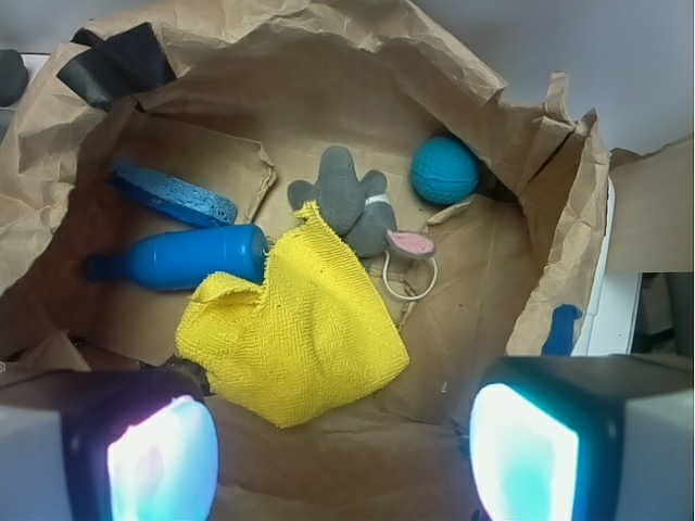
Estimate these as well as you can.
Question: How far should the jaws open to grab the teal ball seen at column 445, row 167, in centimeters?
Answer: 3.7

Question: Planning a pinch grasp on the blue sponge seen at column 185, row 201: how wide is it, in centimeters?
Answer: 2.0

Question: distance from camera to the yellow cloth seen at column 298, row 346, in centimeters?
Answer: 17.1

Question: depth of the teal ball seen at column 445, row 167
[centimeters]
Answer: 19.8

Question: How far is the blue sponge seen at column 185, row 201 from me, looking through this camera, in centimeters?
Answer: 19.8

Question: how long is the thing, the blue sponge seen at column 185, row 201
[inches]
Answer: 3.0

